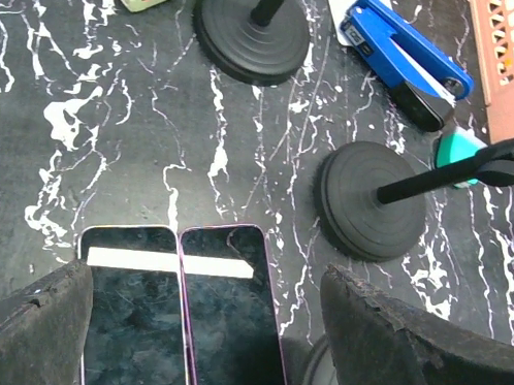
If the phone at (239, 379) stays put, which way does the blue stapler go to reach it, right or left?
left
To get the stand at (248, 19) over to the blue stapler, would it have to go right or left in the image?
right
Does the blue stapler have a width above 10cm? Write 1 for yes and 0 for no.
0
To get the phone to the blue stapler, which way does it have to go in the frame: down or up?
up
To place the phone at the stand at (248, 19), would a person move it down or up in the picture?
up
